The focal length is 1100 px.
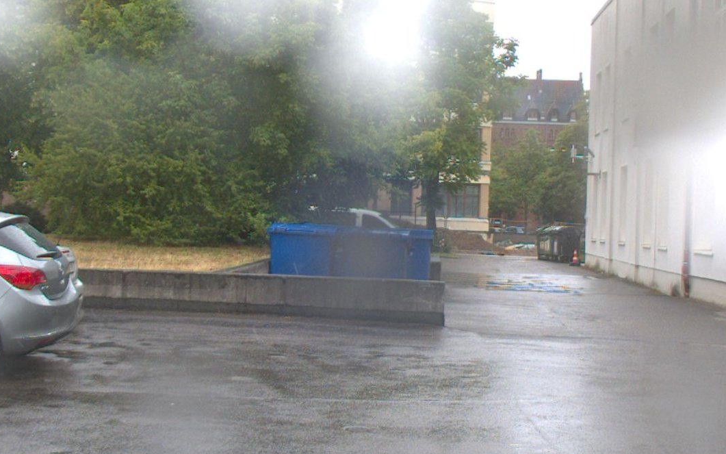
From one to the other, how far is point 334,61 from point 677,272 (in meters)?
9.66

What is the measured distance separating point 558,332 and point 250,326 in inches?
171

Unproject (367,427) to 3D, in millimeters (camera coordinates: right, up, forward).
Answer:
(37, -1484, 8596)

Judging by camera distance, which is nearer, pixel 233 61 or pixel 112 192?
pixel 112 192

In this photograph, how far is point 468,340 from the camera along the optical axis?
14040 millimetres

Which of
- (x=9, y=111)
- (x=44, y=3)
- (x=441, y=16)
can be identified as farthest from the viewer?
(x=441, y=16)

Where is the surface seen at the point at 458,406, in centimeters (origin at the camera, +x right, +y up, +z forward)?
(81, -145, 944)

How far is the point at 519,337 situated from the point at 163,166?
11233mm

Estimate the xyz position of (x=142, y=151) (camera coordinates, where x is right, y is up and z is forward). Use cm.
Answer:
(-469, 153, 2342)

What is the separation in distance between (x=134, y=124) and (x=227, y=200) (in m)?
2.58

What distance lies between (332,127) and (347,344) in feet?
37.2

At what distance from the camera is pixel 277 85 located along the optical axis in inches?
944

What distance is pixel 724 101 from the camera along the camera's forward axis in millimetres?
23353

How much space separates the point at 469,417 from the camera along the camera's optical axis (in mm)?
8964

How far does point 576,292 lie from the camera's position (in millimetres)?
26964

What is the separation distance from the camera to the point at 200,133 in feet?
77.0

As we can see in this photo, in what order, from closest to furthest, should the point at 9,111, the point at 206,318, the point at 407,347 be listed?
the point at 407,347 < the point at 206,318 < the point at 9,111

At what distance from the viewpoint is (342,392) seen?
9926 millimetres

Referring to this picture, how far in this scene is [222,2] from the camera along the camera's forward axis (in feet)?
75.8

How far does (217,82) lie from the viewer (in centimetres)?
2862

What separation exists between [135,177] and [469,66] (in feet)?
105

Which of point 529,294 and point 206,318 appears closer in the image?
point 206,318

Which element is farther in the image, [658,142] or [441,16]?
[441,16]
